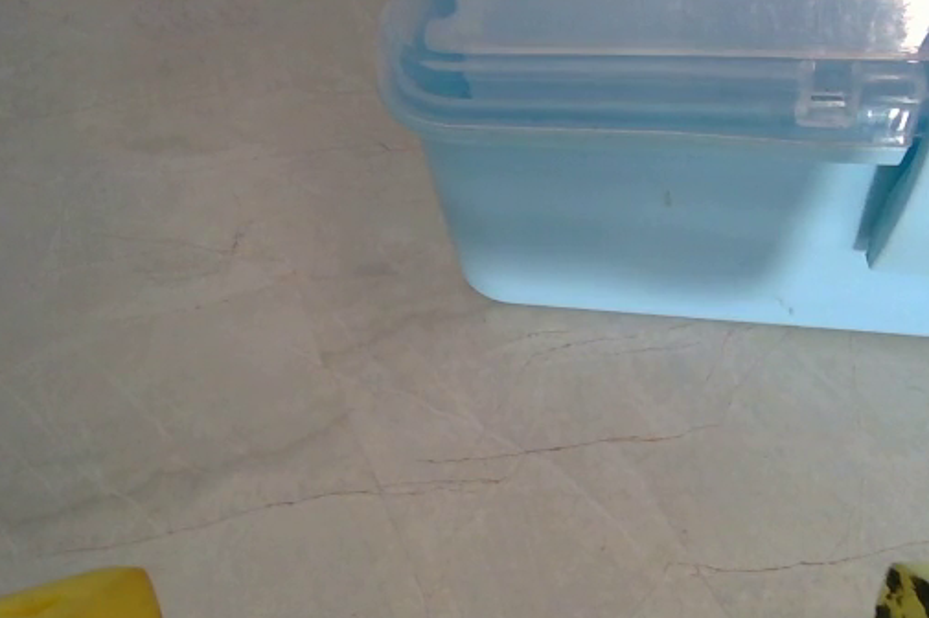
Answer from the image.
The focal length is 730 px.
In a selfie-style mirrored version of this photo, is the lid on the right side? Answer: no
Moving the lid the greatest distance sideways to touch a side border, which border, left or right, would it touch? Answer: left
